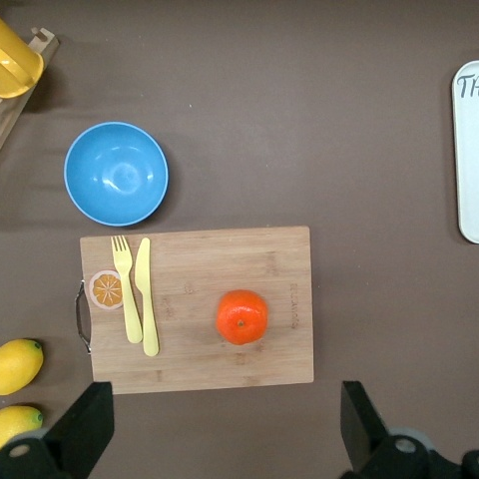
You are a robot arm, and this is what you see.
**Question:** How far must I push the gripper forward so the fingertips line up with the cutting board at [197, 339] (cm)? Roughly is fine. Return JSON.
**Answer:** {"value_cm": 40}

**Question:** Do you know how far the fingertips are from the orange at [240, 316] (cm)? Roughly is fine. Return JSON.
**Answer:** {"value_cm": 35}

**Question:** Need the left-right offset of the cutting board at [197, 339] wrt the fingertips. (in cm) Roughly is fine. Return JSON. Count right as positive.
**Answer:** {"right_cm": -7}

